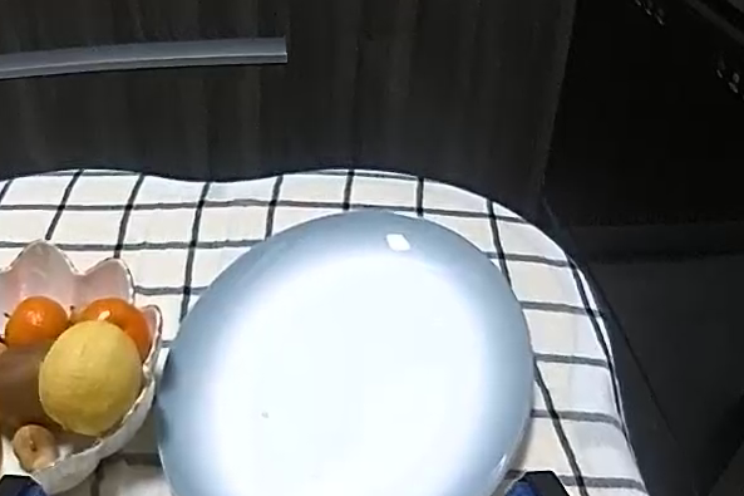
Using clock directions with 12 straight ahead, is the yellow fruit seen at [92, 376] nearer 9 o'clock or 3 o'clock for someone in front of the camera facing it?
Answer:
3 o'clock
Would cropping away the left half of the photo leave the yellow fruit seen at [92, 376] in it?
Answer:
no
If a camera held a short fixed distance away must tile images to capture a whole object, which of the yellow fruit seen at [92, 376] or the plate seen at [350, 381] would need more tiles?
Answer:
the plate
